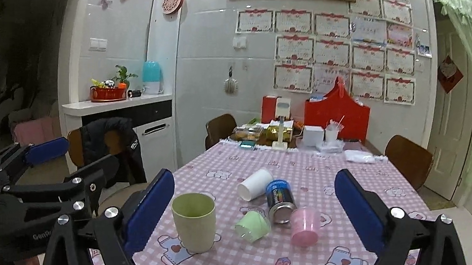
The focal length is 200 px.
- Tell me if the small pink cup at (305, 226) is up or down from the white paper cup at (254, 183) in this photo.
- Down
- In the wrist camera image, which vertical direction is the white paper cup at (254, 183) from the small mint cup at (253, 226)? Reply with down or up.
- Up
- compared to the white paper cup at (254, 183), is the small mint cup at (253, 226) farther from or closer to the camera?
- Closer
